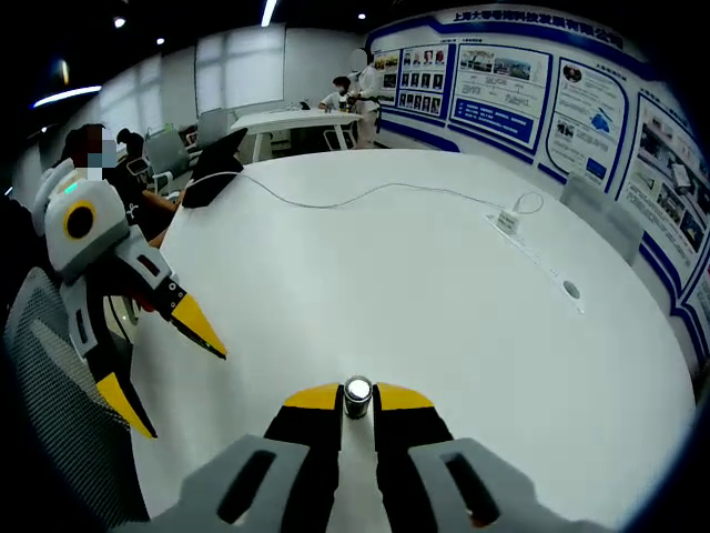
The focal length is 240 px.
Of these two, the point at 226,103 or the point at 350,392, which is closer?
the point at 350,392

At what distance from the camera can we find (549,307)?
0.785 feet

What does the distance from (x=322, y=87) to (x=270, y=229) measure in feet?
14.95

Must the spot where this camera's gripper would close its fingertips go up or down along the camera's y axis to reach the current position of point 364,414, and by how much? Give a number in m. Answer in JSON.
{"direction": "down", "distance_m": 0.040}

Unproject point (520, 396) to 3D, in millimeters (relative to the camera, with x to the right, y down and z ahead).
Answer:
(150, 114, 157)

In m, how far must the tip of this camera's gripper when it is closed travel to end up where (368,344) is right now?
0.07

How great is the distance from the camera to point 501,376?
0.17m

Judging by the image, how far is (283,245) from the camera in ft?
0.96

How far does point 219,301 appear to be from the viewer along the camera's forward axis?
0.719ft

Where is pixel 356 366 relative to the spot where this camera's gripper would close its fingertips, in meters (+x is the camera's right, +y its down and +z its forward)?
(-0.006, 0.015, 0.057)

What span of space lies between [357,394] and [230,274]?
0.21 meters

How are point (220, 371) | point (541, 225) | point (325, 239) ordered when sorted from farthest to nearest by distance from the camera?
point (541, 225), point (325, 239), point (220, 371)

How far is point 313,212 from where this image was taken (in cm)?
36.0

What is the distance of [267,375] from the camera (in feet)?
0.56

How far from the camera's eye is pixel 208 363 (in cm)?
16.7

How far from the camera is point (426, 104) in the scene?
7.912ft

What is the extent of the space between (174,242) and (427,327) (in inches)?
15.27

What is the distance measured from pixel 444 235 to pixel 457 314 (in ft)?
0.49

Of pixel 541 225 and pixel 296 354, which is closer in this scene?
pixel 296 354

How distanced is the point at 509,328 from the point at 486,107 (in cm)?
254.8

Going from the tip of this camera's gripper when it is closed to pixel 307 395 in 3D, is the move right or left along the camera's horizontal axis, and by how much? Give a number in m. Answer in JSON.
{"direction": "left", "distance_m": 0.025}

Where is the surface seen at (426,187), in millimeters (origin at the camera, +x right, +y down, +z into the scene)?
(147, -191, 475)

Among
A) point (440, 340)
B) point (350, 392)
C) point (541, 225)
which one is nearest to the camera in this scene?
point (350, 392)

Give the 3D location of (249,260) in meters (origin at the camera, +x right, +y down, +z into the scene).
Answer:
(-0.138, -0.017, 0.270)

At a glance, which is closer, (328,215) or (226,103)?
(328,215)

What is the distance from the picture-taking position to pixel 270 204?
0.38 metres

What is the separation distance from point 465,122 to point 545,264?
2549mm
